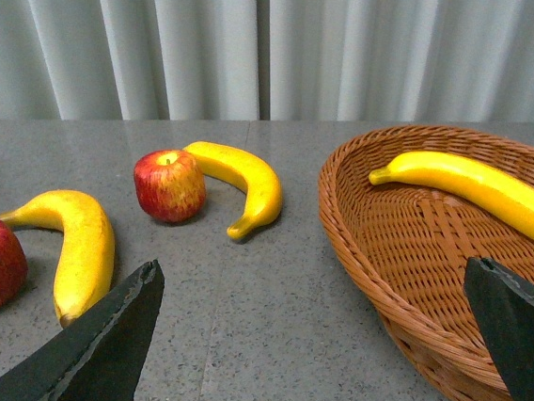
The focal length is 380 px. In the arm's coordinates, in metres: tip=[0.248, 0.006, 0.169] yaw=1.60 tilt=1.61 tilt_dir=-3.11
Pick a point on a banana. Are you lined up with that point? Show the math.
Banana: at (469, 185)
Spot straight below the gripper: below the picture
Gap right in the picture ≈ 0.188 m
Gap up in the picture ≈ 0.257 m
Picture right, in the arm's axes = (cos(yaw), sin(yaw)) = (cos(1.60), sin(1.60)) = (-0.029, 1.000)
Picture up, in the arm's axes = (-sin(yaw), cos(yaw)) = (-1.000, -0.029)
Move = gap right * picture right + gap up * picture up = 0.188 * (-0.029, 1.000) + 0.257 * (-1.000, -0.029) = (-0.262, 0.181) m
New position = tip + move = (0.248, 0.006) + (-0.262, 0.181) = (-0.014, 0.187) m
Length of the move = sqrt((-0.262)^2 + 0.181^2) = 0.318 m
Lined up (within 0.02 m)? 0.318 >= 0.02, so no
